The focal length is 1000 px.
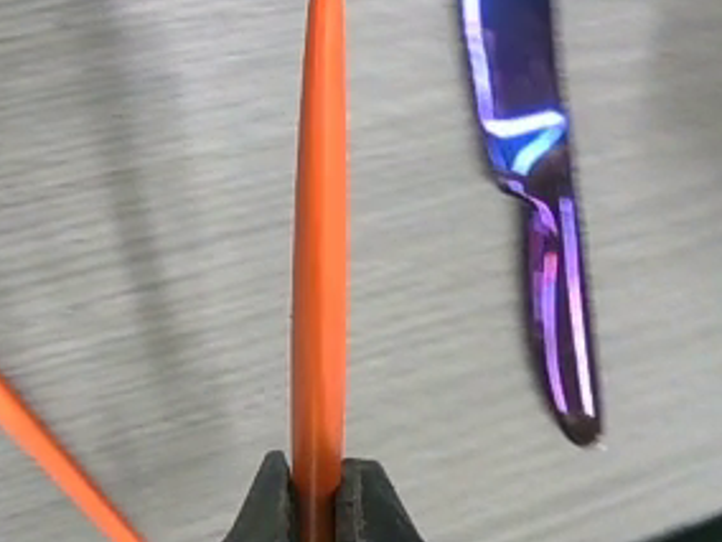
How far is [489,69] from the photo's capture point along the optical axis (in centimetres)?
20.2

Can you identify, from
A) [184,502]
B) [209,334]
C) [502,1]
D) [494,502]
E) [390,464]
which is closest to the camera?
[502,1]

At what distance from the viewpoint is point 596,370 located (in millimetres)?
268

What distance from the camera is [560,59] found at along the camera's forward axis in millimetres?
211

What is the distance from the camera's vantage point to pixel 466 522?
29.6 centimetres

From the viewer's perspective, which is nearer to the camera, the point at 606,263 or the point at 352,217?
the point at 352,217

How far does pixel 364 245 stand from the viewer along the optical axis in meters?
0.219

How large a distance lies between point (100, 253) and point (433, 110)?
2.85 inches

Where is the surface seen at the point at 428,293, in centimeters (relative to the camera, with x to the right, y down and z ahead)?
(1.6, 0.6, 23.5)

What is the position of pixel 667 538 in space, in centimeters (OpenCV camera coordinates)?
(11.0, 9.6, 35.2)

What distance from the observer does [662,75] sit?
224mm

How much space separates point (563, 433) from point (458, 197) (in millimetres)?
99

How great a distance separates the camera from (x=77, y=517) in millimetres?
232

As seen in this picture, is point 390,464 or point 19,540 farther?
point 390,464

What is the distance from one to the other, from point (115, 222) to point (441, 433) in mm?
115

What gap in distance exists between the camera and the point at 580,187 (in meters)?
0.234

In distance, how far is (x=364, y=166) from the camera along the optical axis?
0.207 metres

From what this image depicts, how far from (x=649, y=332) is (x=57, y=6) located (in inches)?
7.11

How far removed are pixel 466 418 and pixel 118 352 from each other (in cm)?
10.1

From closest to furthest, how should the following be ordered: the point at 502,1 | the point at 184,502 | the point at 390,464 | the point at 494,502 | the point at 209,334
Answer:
1. the point at 502,1
2. the point at 209,334
3. the point at 184,502
4. the point at 390,464
5. the point at 494,502

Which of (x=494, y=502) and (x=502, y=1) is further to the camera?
(x=494, y=502)

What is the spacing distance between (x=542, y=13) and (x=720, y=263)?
4.17 inches

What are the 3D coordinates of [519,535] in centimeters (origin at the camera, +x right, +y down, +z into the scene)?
(5.0, 8.4, 31.1)
